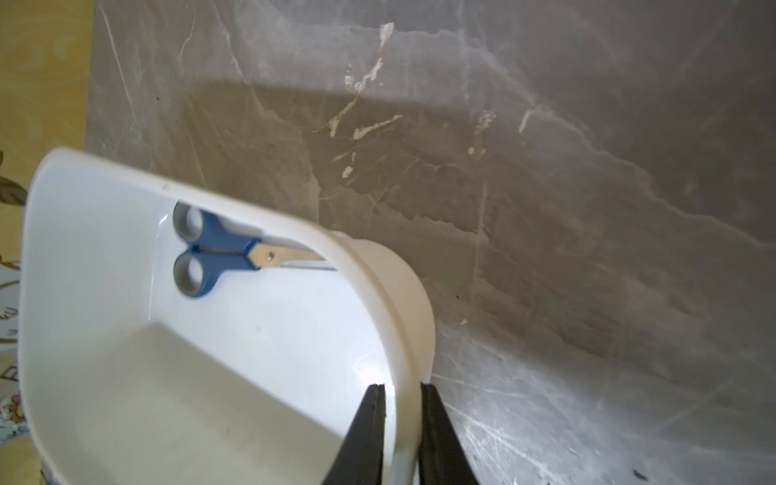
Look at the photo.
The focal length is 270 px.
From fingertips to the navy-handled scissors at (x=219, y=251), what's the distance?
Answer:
Around 16.1 cm to the navy-handled scissors at (x=219, y=251).
